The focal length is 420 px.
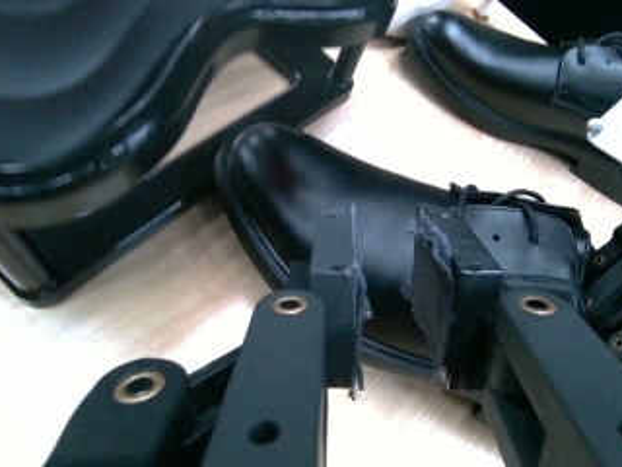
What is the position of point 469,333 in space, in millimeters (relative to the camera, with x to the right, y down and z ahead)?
(32, 20, 82)

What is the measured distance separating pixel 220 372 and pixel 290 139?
202 millimetres

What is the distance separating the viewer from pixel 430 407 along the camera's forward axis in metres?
0.247

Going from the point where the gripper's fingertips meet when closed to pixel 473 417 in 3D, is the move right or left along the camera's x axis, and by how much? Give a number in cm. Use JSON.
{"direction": "right", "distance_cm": 8.0}

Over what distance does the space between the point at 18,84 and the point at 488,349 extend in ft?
0.543

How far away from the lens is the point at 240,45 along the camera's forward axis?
0.638ft

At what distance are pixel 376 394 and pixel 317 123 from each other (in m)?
0.200

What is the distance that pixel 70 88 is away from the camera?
0.504 ft

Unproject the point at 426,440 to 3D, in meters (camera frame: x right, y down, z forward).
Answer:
(0.067, 0.120, 0.238)

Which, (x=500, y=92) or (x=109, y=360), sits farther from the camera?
(x=500, y=92)

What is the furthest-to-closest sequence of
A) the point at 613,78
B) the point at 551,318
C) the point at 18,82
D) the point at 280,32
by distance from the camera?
the point at 613,78, the point at 280,32, the point at 18,82, the point at 551,318

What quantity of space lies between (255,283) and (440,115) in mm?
228

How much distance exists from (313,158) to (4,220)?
150 mm

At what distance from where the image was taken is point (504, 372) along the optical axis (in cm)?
7.4

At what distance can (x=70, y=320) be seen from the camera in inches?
8.81

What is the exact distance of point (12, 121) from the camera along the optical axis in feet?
0.474

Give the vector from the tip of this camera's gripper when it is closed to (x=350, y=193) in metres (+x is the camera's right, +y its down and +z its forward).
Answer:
(0.004, -0.029, 0.124)

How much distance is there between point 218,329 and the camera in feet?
0.783

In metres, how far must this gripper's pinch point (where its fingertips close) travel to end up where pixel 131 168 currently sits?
0.101

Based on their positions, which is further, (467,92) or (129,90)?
(467,92)

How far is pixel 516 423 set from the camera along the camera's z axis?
69 mm

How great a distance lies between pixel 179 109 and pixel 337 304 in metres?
0.122

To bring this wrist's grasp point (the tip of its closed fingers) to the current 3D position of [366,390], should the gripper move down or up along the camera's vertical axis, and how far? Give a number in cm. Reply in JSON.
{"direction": "down", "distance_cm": 8.5}

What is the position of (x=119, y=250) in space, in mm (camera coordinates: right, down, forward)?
(-104, 9, 237)

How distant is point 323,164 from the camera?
24.6 cm

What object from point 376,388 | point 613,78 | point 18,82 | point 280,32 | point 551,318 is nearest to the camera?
point 551,318

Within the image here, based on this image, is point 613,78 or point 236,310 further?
point 613,78
